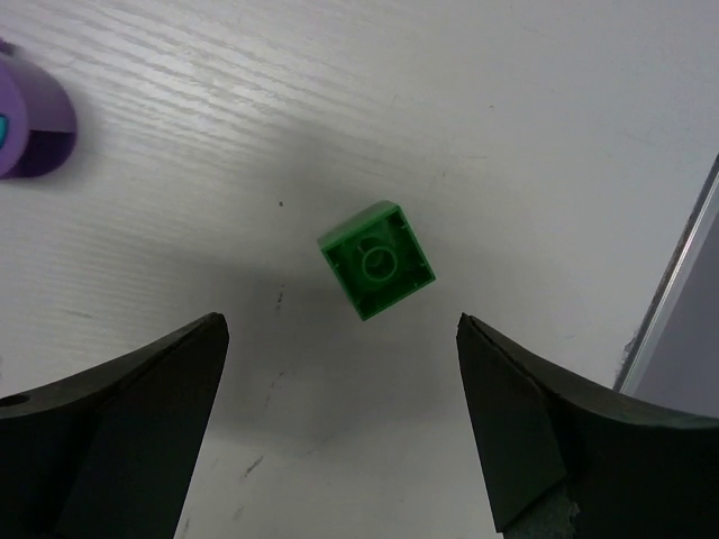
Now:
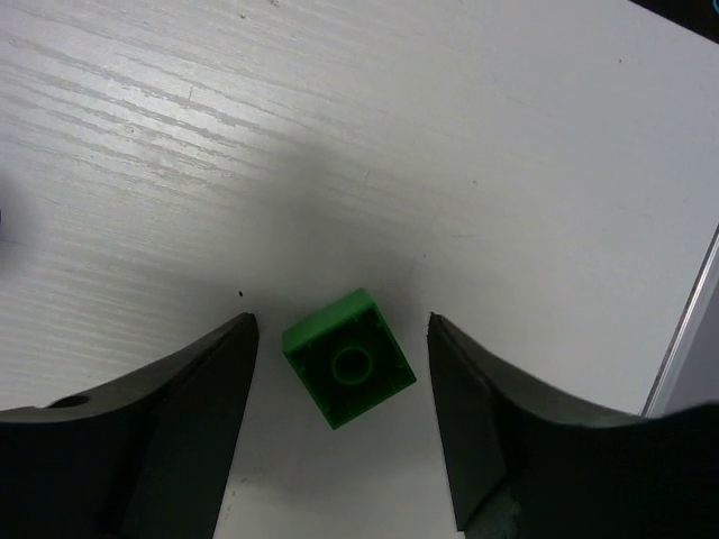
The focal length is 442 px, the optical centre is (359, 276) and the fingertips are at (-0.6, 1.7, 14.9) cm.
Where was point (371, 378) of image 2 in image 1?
[396, 276]
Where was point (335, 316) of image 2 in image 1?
[365, 218]
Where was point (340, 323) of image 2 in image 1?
[371, 223]
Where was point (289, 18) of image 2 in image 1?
out of view
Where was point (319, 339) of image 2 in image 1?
[352, 238]
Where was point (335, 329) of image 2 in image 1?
[365, 229]
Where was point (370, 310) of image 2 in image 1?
[396, 213]
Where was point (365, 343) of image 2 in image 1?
[390, 244]
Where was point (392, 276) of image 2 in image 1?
[411, 196]
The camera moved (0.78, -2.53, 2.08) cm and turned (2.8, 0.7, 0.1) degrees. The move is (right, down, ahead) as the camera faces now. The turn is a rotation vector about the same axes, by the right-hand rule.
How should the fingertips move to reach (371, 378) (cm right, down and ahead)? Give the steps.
In image 1: (396, 276)
Lens distortion: small
Without the rotation = (396, 276) rotated by (-2.8, -0.7, -0.1) degrees = (391, 298)
Parallax in y = 298 − 378 = -80 px
Pixels from centre = 298 − 276 = 22 px
Depth = (focal length × move down − pixels from centre × move ahead) / parallax = (442 × (-2.53) − 22 × 2.08) / (-80) = (-1118.26 − 45.76) / (-80) = -1164.02 / (-80) = 14.6 cm
Right of the camera = (x − centre x) × depth / focal length = (371 − 359) × 14.6 / 442 = 0.4 cm
Down from the camera = (y − centre y) × depth / focal length = (378 − 276) × 14.6 / 442 = 3.4 cm
From the fingertips = (right, down, depth) − fingertips = (0.4, 3.4, 14.6) − (-0.6, 1.7, 14.9) = (1.0, 1.7, -0.3) cm
Between the fingers? yes
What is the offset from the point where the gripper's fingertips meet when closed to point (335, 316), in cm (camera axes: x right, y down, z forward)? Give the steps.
In image 1: (365, 218)
Lens distortion: small
Without the rotation = (365, 218) rotated by (-2.8, -0.7, -0.1) degrees = (359, 240)
Parallax in y = 240 − 316 = -76 px
Pixels from centre = 240 − 276 = -36 px
Depth = (focal length × move down − pixels from centre × move ahead) / parallax = (442 × (-2.53) − (-36) × 2.08) / (-76) = (-1118.26 − (-74.88)) / (-76) = -1043.38 / (-76) = 13.7 cm
Right of the camera = (x − centre x) × depth / focal length = (335 − 359) × 13.7 / 442 = -0.7 cm
Down from the camera = (y − centre y) × depth / focal length = (316 − 276) × 13.7 / 442 = 1.2 cm
From the fingertips = (right, down, depth) − fingertips = (-0.7, 1.2, 13.7) − (-0.6, 1.7, 14.9) = (-0.1, -0.5, -1.2) cm
Between the fingers? maybe
